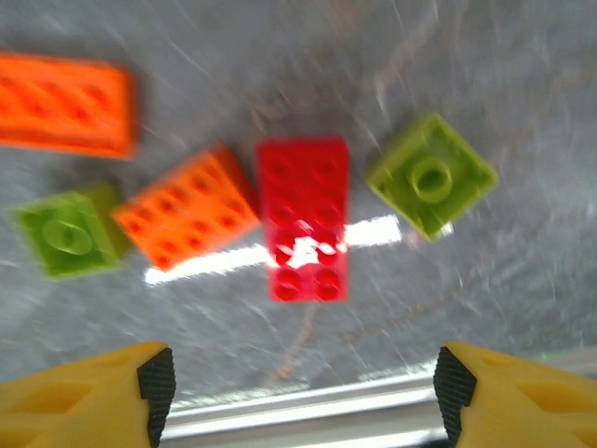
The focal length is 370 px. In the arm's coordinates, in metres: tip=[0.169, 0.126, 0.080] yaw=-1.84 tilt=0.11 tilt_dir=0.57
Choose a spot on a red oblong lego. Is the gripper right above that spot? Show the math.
Red oblong lego: at (303, 219)
Spot straight below the gripper: (314, 264)
Gap right in the image: about -0.004 m
Gap up in the image: about 0.018 m
Image right, in the arm's axes = (cos(yaw), sin(yaw)) = (cos(-1.84), sin(-1.84)) = (-0.266, -0.964)
Image up, in the arm's axes = (-sin(yaw), cos(yaw)) = (0.964, -0.266)
Move = gap right * image right + gap up * image up = -0.004 * (-0.266, -0.964) + 0.018 * (0.964, -0.266) = (0.018, -0.001) m
New position = tip + move = (0.169, 0.126) + (0.018, -0.001) = (0.187, 0.125) m
Length of the move = sqrt(0.018^2 + (-0.001)^2) = 0.018 m
Lined up (within 0.02 m)? 0.018 < 0.02, so yes
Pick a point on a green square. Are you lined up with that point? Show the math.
Green square: at (430, 175)
Spot straight below the gripper: (314, 264)
Gap right in the image: about 0.040 m
Gap up in the image: about 0.035 m
Image right, in the arm's axes = (cos(yaw), sin(yaw)) = (cos(-1.84), sin(-1.84)) = (-0.266, -0.964)
Image up, in the arm's axes = (-sin(yaw), cos(yaw)) = (0.964, -0.266)
Move = gap right * image right + gap up * image up = 0.040 * (-0.266, -0.964) + 0.035 * (0.964, -0.266) = (0.023, -0.048) m
New position = tip + move = (0.169, 0.126) + (0.023, -0.048) = (0.192, 0.078) m
Length of the move = sqrt(0.023^2 + (-0.048)^2) = 0.053 m
Lined up (within 0.02 m)? 0.053 >= 0.02, so no
